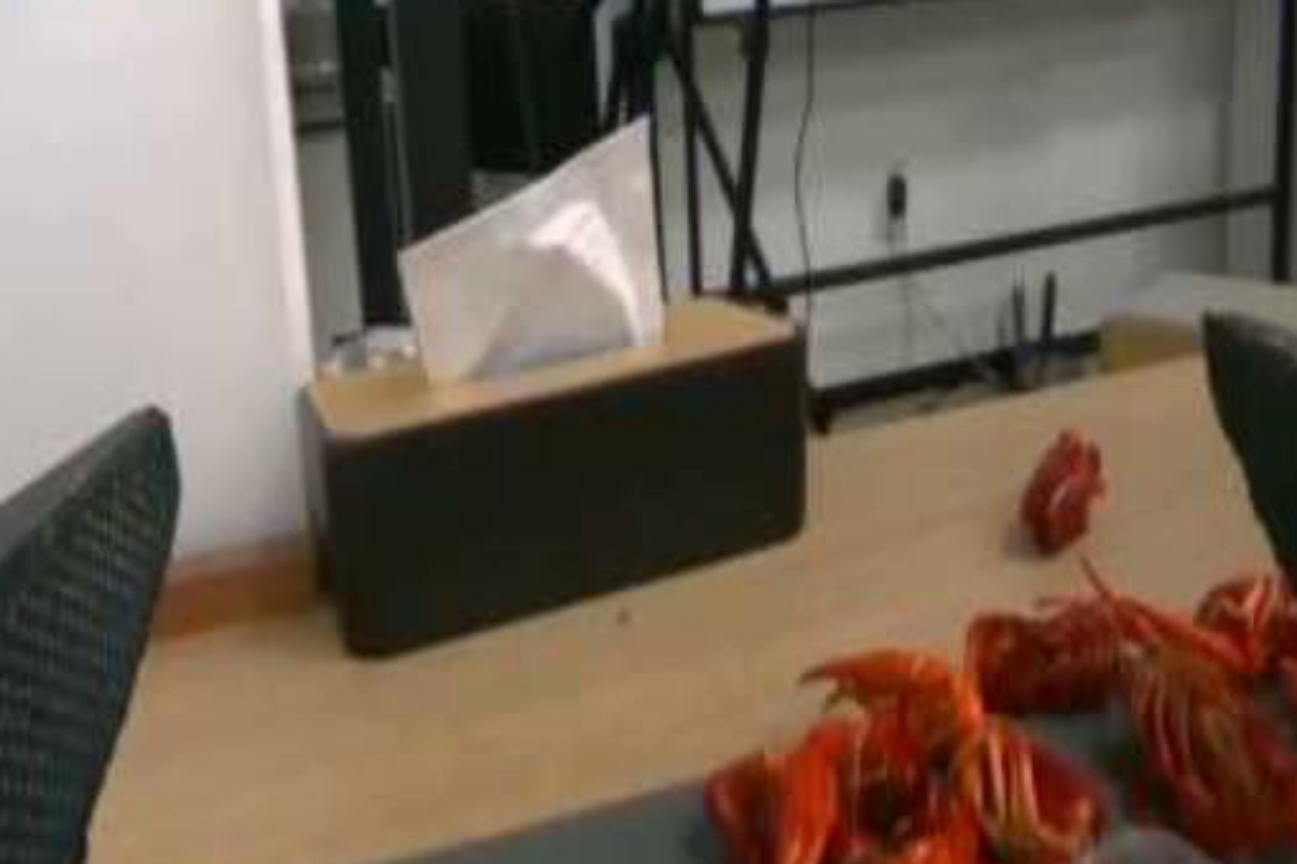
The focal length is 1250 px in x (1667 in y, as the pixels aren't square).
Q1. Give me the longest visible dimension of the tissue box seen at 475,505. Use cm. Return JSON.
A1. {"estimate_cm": 22.9}

